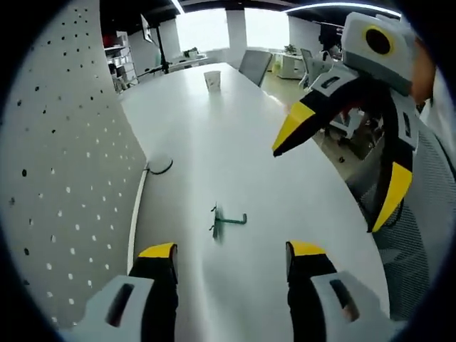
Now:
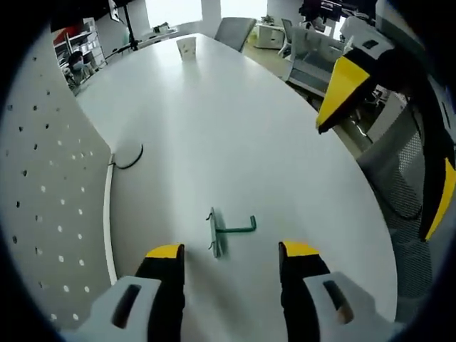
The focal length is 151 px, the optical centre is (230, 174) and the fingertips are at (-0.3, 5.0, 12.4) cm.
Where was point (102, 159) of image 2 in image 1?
[138, 165]
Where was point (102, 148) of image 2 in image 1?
[139, 154]
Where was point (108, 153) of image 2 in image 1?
[144, 160]
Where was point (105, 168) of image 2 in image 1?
[140, 172]
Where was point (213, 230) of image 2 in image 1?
[214, 218]
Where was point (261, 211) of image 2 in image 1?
[255, 210]
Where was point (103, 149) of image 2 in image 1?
[140, 156]
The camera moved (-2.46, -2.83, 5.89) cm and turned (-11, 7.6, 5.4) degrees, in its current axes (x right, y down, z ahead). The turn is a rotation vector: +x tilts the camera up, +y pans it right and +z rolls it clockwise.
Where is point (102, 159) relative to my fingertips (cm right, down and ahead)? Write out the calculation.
Match in image 1: (138, 165)
Lens distortion: too large to triangulate
Estimated depth ~ 15.1 cm
Right of the camera ~ -17.6 cm
Down from the camera ~ -2.0 cm
Offset = (right, down, depth) - fingertips = (-17.6, -2.0, 15.1) - (-0.3, 5.0, 12.4) = (-17.3, -7.0, 2.7) cm
If I closed now, would that point be between the fingertips? no
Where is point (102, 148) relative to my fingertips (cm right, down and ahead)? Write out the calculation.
Match in image 1: (139, 154)
Lens distortion: too large to triangulate
Estimated depth ~ 15.4 cm
Right of the camera ~ -18.1 cm
Down from the camera ~ -3.6 cm
Offset = (right, down, depth) - fingertips = (-18.1, -3.6, 15.4) - (-0.3, 5.0, 12.4) = (-17.8, -8.6, 3.0) cm
If I closed now, would that point be between the fingertips? no
